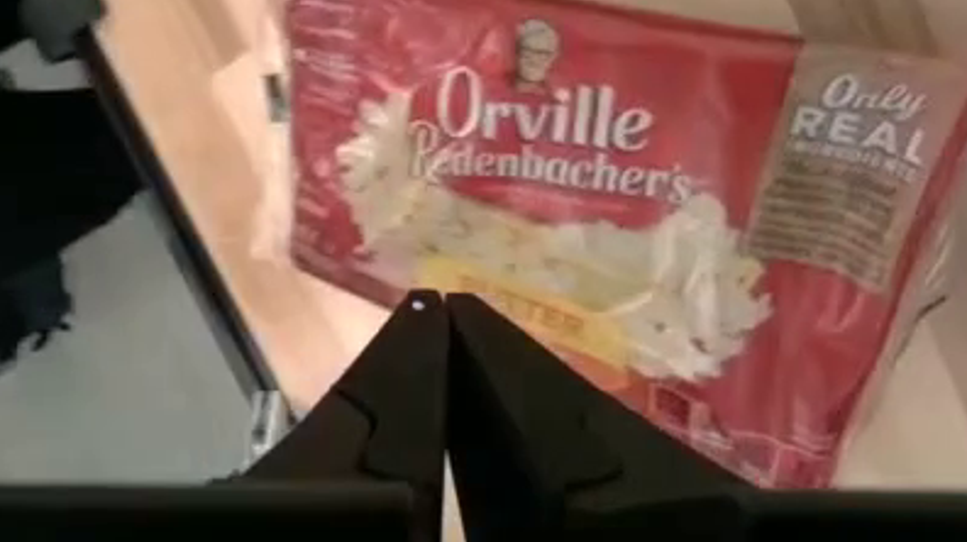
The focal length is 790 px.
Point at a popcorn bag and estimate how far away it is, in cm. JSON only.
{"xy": [614, 223], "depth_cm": 17.9}
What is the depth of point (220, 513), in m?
0.034
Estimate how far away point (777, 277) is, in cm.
15.9
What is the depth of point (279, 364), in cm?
33.1
